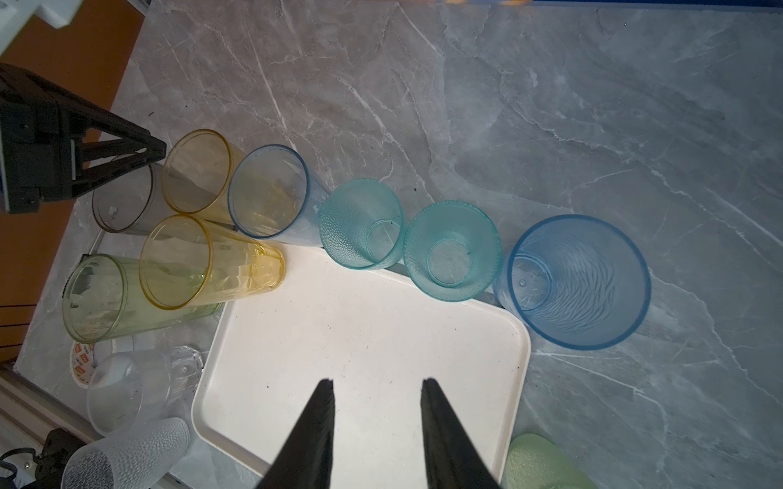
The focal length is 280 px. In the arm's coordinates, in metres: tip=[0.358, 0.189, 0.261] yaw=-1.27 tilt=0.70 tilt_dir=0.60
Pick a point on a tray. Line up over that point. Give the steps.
Tray: pixel (352, 327)
Where the gripper would land: (429, 321)
Gap right in the image ≈ -0.098 m
Gap up in the image ≈ -0.007 m
Image right, in the arm's axes = (cos(yaw), sin(yaw)) = (cos(-1.27), sin(-1.27)) = (0.296, -0.955)
Image up, in the arm's axes = (-sin(yaw), cos(yaw)) = (0.955, 0.296)
Move = gap right × image right + gap up × image up = -0.098 × (0.296, -0.955) + (-0.007) × (0.955, 0.296) = (-0.036, 0.092) m
Goal = tip + move = (0.358, 0.189) + (-0.036, 0.092) = (0.322, 0.281) m
Distance to move = √((-0.036)² + 0.092²) = 0.099 m
Lined up to begin with (within 0.02 m)? 0.099 ≥ 0.02, so no
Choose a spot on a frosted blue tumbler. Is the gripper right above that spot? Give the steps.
Frosted blue tumbler: pixel (452, 255)
Where the gripper would land: (429, 321)
Gap right in the image ≈ 0.031 m
Gap up in the image ≈ 0.073 m
Image right, in the arm's axes = (cos(yaw), sin(yaw)) = (cos(-1.27), sin(-1.27)) = (0.296, -0.955)
Image up, in the arm's axes = (-sin(yaw), cos(yaw)) = (0.955, 0.296)
Move = gap right × image right + gap up × image up = 0.031 × (0.296, -0.955) + 0.073 × (0.955, 0.296) = (0.079, -0.008) m
Goal = tip + move = (0.358, 0.189) + (0.079, -0.008) = (0.437, 0.181) m
Distance to move = √(0.079² + (-0.008)²) = 0.079 m
Lined up (within 0.02 m)? 0.079 ≥ 0.02, so no
